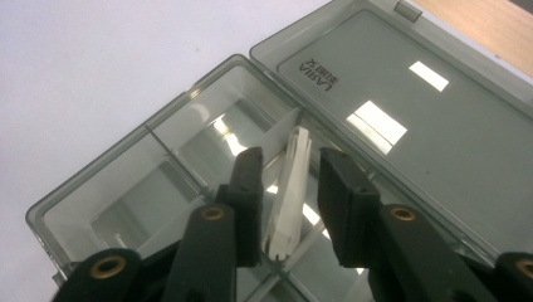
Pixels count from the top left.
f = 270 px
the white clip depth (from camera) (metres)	0.14
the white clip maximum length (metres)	0.07
